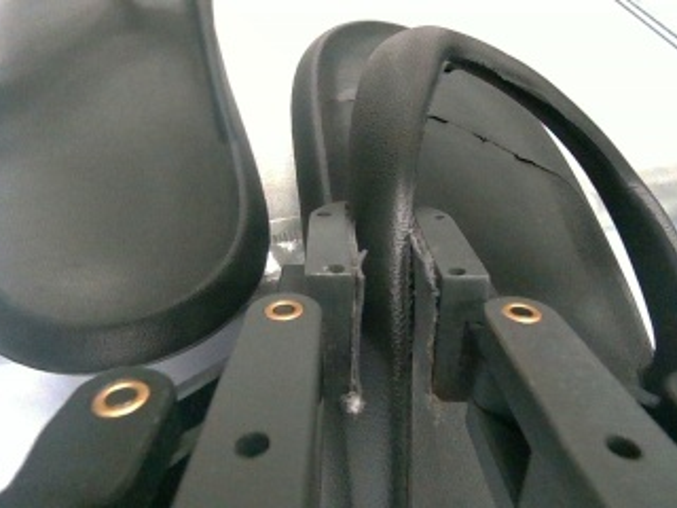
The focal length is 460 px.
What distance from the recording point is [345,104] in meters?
0.174

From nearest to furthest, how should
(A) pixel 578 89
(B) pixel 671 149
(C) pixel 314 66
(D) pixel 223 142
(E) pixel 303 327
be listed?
(E) pixel 303 327 → (D) pixel 223 142 → (C) pixel 314 66 → (B) pixel 671 149 → (A) pixel 578 89

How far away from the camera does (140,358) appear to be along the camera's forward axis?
0.119 meters

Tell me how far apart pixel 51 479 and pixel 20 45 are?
181 millimetres

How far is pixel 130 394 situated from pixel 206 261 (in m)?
0.070

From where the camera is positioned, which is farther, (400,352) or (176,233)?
(176,233)

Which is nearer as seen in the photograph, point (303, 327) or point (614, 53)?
point (303, 327)

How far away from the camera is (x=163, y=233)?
0.133 m

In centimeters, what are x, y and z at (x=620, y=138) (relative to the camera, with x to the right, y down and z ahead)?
(15.6, -6.4, 24.9)

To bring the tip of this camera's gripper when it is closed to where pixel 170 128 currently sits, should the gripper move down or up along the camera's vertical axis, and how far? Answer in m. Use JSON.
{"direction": "up", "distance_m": 0.046}

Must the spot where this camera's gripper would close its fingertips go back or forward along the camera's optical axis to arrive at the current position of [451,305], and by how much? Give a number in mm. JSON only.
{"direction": "back", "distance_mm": 31}

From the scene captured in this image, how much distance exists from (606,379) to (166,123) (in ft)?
0.502

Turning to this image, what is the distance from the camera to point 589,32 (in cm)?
32.2

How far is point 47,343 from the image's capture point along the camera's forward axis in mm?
113

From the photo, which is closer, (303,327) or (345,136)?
(303,327)

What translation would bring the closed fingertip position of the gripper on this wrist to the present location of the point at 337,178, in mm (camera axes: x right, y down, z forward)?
(-12, -26, 33)

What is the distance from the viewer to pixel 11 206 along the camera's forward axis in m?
0.132

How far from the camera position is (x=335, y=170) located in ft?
0.484

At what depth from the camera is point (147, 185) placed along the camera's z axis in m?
0.144

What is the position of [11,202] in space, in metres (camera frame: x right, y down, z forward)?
(-0.094, -0.015, 0.133)

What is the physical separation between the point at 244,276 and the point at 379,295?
53mm

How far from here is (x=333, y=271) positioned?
0.279 feet

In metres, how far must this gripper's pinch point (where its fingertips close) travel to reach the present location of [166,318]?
0.059

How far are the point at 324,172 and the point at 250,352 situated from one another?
0.089 m

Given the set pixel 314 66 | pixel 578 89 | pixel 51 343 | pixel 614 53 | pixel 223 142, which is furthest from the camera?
pixel 614 53

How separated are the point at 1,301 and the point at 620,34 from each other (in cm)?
39.9

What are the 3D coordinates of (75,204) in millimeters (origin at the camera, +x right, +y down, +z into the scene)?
(-77, -15, 136)
